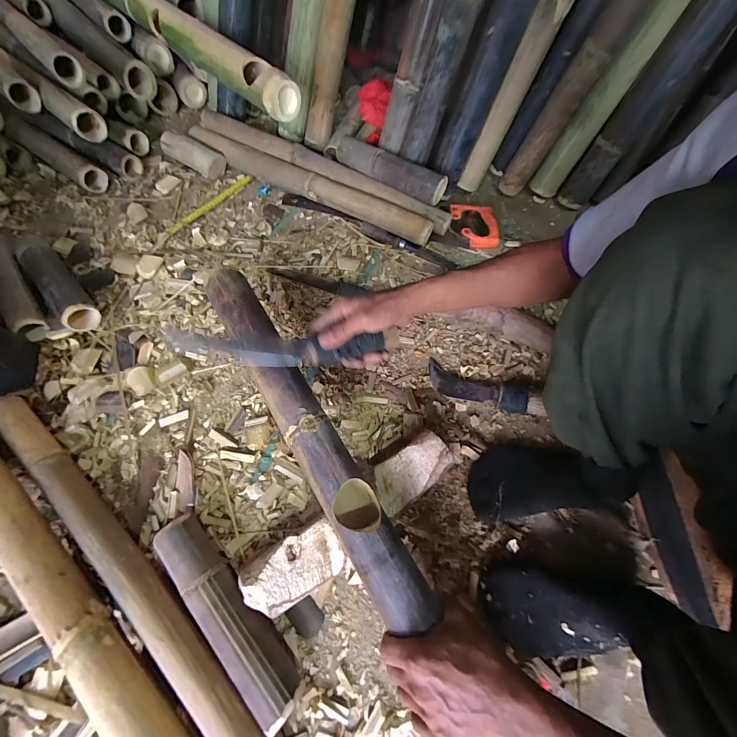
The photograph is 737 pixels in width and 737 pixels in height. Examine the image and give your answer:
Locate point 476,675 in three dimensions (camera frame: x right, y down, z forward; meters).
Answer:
(0.104, 0.296, 0.306)

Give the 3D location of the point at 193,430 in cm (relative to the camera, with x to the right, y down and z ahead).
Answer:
(-29.8, 10.6, 53.9)

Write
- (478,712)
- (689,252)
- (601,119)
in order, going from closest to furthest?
(689,252) < (478,712) < (601,119)

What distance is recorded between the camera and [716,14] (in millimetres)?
496

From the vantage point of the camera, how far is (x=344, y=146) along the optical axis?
27.33 inches

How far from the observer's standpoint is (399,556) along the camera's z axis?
14.93 inches

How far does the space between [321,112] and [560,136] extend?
0.539 m

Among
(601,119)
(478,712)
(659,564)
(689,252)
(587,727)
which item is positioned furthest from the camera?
(601,119)

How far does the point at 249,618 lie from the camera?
38.9 cm

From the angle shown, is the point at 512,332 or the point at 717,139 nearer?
the point at 717,139

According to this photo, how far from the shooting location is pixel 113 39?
2.410 feet

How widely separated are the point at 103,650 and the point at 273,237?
28.32 inches

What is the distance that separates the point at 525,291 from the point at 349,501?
37.2cm

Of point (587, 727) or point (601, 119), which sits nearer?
point (587, 727)

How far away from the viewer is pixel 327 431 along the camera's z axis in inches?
17.04

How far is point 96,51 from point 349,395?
1.022 m

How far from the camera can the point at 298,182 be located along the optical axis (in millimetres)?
738

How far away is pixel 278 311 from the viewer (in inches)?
25.27

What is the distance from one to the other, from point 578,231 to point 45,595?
75.6 cm

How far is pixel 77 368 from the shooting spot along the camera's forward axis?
22.00 inches

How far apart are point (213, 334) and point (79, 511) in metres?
0.332

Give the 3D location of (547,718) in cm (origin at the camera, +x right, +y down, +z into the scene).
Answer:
(15.4, 30.2, 27.3)

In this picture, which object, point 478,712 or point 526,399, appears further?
point 526,399
